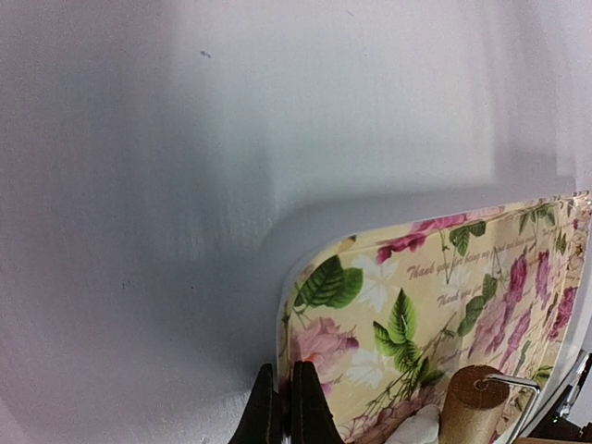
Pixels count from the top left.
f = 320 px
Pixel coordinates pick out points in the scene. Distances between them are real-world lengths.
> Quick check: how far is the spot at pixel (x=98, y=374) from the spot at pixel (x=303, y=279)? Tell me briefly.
2.7 in or so.
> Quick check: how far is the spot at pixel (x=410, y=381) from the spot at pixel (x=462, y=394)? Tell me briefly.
1.0 in or so.
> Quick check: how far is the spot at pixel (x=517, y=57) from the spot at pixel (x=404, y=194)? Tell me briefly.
5.1 in or so.
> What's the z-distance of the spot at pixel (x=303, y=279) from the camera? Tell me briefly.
Estimated at 3.6 in.
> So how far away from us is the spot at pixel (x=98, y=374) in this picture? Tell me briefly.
Estimated at 2.8 in.
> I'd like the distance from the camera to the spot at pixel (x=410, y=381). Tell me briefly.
It's 4.7 in away.
